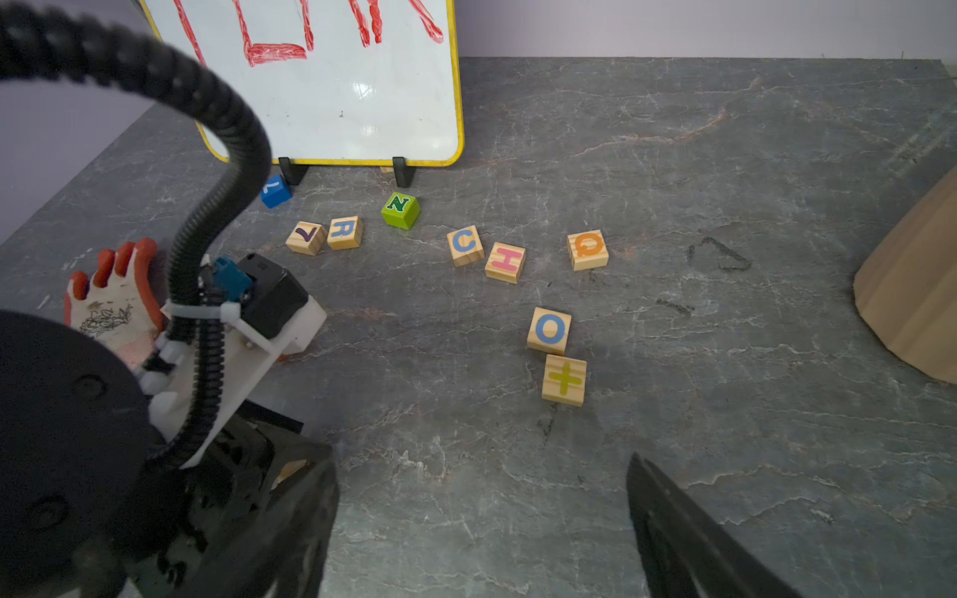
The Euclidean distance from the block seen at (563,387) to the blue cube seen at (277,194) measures 0.379m.
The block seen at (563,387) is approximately 0.029m in width.
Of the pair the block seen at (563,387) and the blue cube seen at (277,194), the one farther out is the blue cube.
